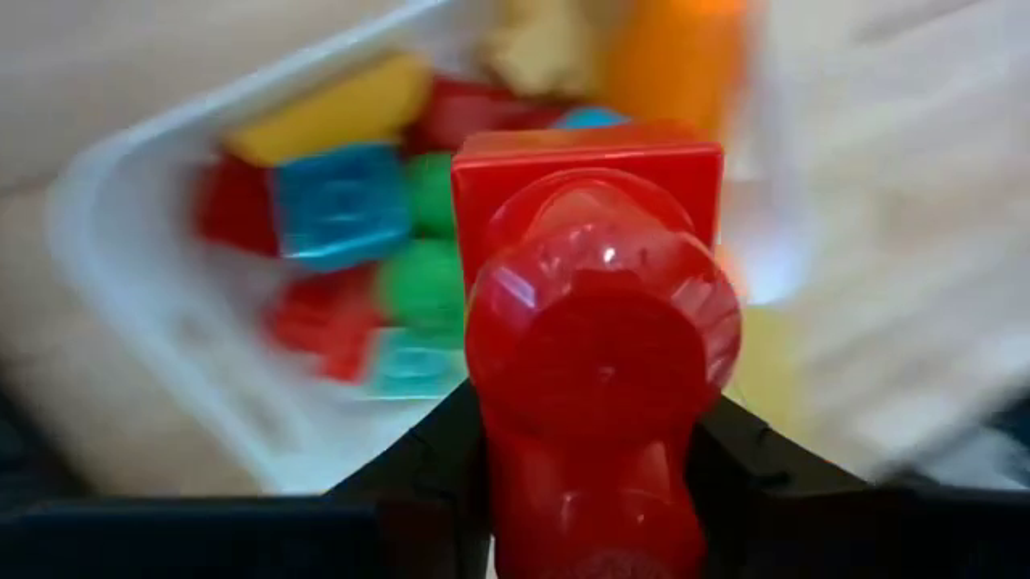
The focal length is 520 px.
If a loop walks image rows from top to bottom, which of the yellow block at <359, 110> or the blue block at <341, 206> does it hit first?

the yellow block

Which way must the camera pan, left or right, for the red block at <234, 200> to leave the frame without ever passing the middle?

right

